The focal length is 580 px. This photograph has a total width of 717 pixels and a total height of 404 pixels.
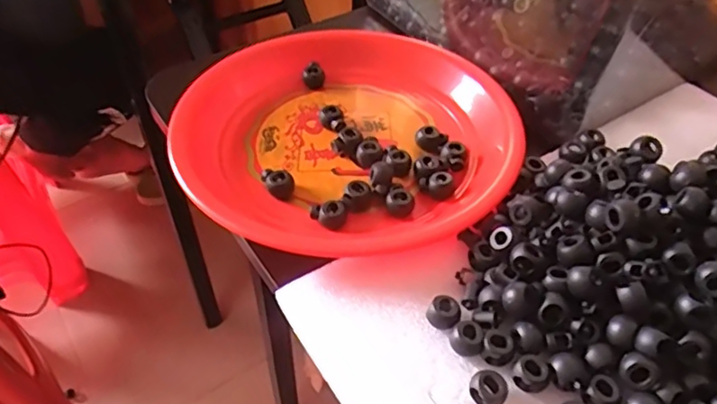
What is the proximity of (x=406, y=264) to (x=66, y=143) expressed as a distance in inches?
34.39

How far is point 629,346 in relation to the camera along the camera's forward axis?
0.279 metres

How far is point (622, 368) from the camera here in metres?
0.276

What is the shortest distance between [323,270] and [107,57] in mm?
638

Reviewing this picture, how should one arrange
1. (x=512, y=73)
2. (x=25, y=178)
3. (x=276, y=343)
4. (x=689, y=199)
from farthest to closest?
1. (x=25, y=178)
2. (x=276, y=343)
3. (x=512, y=73)
4. (x=689, y=199)

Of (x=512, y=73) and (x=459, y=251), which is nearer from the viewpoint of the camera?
(x=459, y=251)

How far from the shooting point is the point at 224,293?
3.804 ft

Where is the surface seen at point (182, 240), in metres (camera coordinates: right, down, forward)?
(-0.343, 0.075, 1.137)

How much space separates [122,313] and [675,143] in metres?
1.089

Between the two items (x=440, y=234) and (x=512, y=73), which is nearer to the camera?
(x=440, y=234)

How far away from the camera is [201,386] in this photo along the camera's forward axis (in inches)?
42.76

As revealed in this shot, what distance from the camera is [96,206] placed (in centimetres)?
134.5

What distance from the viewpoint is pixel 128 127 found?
124.1 centimetres

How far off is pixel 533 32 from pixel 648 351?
0.938 ft

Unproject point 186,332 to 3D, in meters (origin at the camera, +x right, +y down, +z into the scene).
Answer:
(-0.343, 0.260, 1.165)

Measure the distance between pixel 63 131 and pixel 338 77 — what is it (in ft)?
2.254

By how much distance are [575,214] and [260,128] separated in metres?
0.222

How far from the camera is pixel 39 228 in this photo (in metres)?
1.084

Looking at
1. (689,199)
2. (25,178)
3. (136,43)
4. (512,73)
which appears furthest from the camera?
(25,178)

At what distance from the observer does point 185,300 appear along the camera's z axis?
120.4 centimetres

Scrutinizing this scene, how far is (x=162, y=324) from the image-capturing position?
3.905ft

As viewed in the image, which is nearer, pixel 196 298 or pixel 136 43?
pixel 136 43

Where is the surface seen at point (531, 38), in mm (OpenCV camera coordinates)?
(140, -132, 470)
